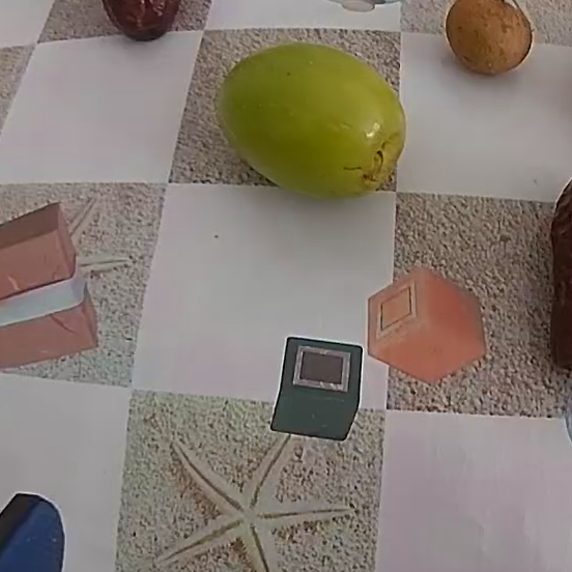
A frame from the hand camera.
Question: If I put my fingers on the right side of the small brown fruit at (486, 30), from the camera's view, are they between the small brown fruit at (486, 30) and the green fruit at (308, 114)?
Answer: no

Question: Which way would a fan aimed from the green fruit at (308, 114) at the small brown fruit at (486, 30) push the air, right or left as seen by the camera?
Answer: right

